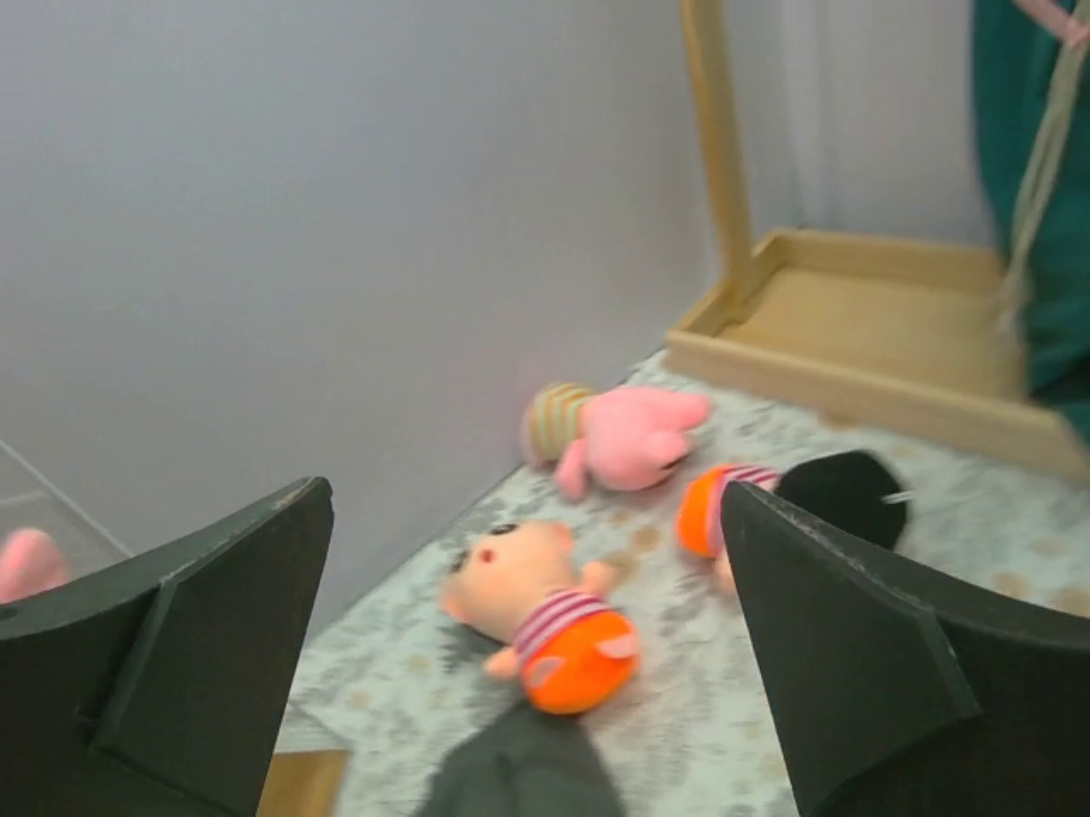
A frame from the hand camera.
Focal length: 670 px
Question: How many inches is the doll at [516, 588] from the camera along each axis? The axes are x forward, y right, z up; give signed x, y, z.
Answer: [19.9, -0.4, -5.2]

